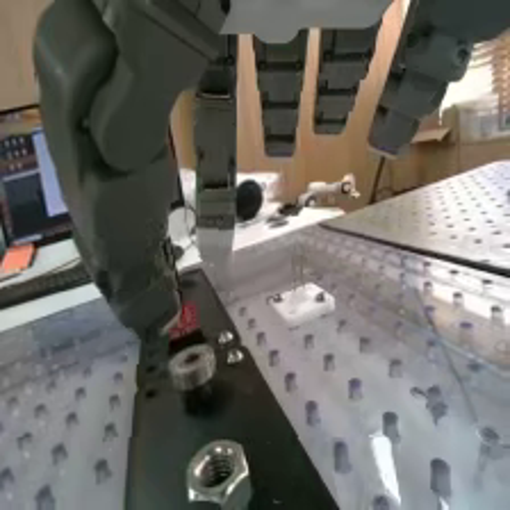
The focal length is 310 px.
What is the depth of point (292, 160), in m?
2.715
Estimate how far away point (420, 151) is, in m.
2.797
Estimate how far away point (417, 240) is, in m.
0.314
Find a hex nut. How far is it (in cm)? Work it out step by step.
Position in the image: (219, 474)
Endpoints: (187, 474), (249, 474)
Size in the image = 249 - 187 = 62 px
Actual size: about 1.9 cm
Distance from the camera = focal length * actual size / size in the image = 310 * 1.9 / 62 = 9.5 cm
